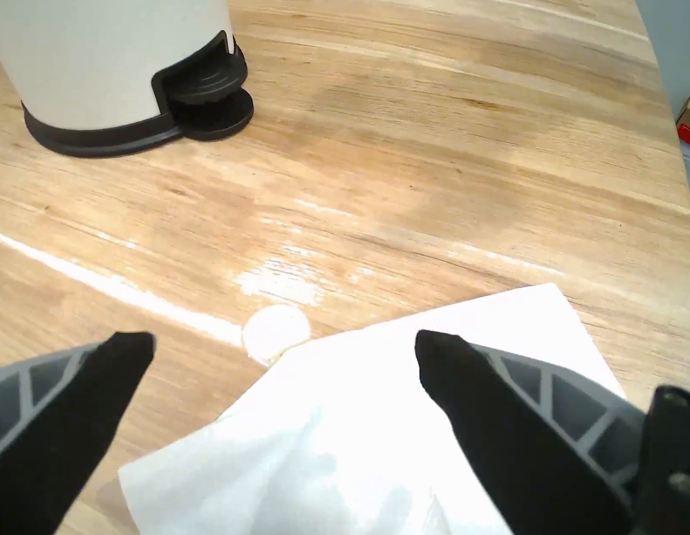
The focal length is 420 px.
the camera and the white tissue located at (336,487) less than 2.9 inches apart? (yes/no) no
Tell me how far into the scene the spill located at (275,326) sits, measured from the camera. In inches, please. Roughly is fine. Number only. 8
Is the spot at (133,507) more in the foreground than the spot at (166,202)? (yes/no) yes
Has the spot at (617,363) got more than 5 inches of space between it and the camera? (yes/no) yes
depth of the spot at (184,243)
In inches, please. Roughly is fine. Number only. 9
